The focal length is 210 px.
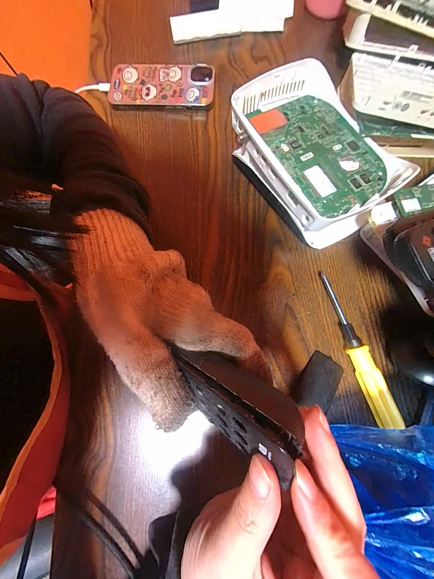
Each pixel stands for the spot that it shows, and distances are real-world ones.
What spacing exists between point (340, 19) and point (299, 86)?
0.19m

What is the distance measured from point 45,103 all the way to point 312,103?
0.28 m

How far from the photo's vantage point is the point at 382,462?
15.8 centimetres

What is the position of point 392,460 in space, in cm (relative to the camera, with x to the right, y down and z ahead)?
(13.0, 12.7, 15.5)

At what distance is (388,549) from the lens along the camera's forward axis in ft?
0.40

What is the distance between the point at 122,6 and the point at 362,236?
588mm

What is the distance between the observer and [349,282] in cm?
23.4

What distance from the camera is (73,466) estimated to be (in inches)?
7.83

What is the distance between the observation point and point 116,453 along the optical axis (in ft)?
0.67

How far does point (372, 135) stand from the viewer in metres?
0.23

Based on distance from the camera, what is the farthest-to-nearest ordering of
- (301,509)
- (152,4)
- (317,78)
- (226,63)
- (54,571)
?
(152,4), (226,63), (317,78), (54,571), (301,509)

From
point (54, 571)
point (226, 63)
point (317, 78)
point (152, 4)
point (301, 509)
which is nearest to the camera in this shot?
point (301, 509)

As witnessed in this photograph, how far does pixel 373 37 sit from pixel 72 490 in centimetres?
58.1

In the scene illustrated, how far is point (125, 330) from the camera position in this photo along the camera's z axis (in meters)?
0.11

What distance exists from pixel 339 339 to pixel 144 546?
10.39 inches

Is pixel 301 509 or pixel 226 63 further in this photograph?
pixel 226 63

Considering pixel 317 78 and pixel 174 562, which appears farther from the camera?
pixel 317 78

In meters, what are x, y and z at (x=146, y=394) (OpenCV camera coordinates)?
(-0.035, 0.053, 0.104)

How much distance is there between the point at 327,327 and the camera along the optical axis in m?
0.23

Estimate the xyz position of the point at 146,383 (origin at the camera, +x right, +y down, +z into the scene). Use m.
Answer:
(-0.035, 0.047, 0.103)

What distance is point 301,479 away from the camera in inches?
3.17

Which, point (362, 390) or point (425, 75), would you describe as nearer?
point (362, 390)
